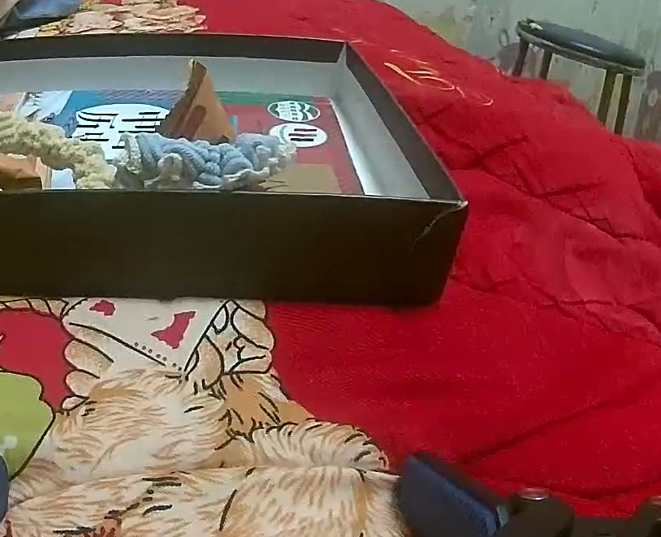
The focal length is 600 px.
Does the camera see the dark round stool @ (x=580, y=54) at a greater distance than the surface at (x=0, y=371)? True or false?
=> True.
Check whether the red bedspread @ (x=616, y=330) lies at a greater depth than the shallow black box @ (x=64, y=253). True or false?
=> True.
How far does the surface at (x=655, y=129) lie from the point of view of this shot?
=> I'd say 1.912 m.
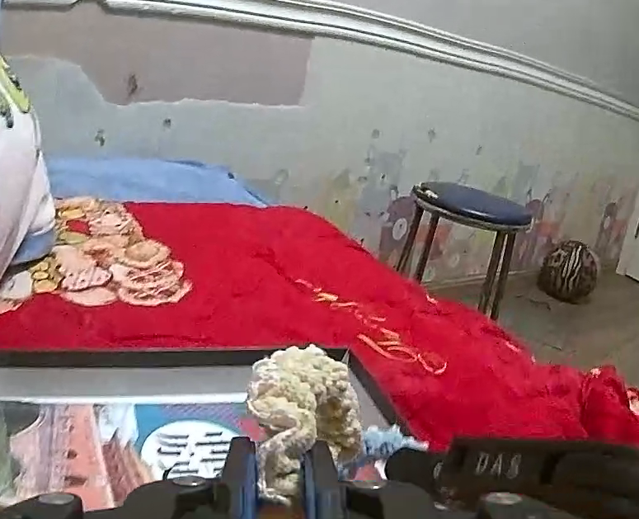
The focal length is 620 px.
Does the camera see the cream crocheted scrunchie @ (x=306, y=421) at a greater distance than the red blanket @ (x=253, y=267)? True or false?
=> False.
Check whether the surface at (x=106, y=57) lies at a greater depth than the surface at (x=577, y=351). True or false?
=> False.
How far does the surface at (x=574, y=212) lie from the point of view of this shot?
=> I'd say 2.385 m.
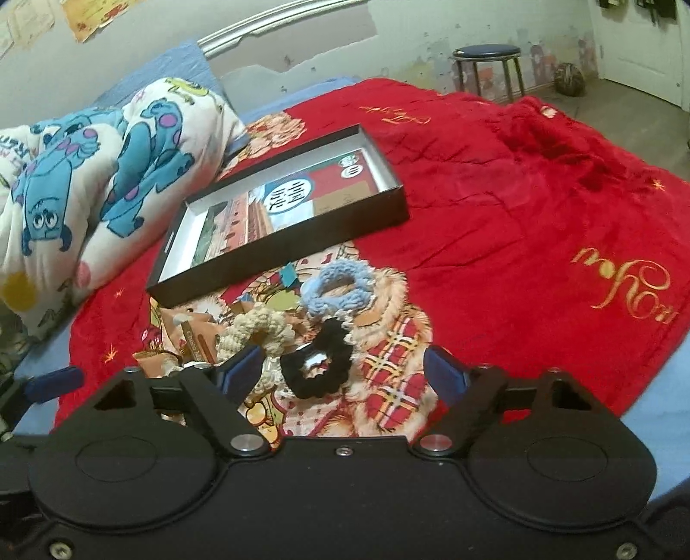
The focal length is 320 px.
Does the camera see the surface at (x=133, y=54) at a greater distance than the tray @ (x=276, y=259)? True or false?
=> True.
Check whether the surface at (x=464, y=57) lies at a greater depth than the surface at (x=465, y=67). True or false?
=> False.
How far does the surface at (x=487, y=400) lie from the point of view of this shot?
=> I'd say 0.068 m.
